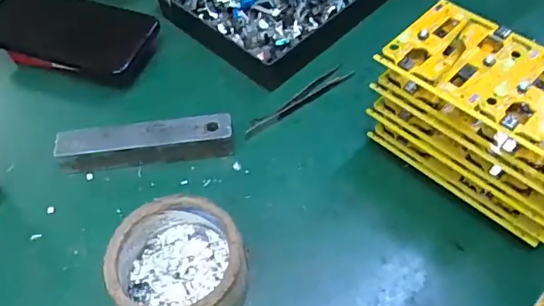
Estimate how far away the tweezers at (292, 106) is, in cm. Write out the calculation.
Edge pixels: (245, 139), (353, 71)
True span across the view: about 11.3 cm
Span in the image = sqrt((353 - 245)^2 + (139 - 71)^2) = 128 px
Focal length: about 480 px
Distance from the camera = focal length * true span / span in the image = 480 * 11.3 / 128 = 42.4 cm
